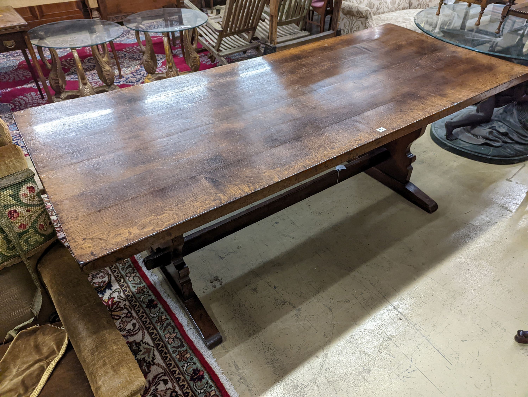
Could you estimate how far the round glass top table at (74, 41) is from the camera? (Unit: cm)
~289 cm.
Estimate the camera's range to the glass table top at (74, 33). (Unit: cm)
~301 cm.
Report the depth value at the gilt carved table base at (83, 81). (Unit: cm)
~309 cm.
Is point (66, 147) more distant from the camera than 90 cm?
Yes.
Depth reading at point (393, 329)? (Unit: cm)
~197 cm.
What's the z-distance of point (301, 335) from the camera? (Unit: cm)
~196 cm.
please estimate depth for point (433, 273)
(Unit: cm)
~216 cm.
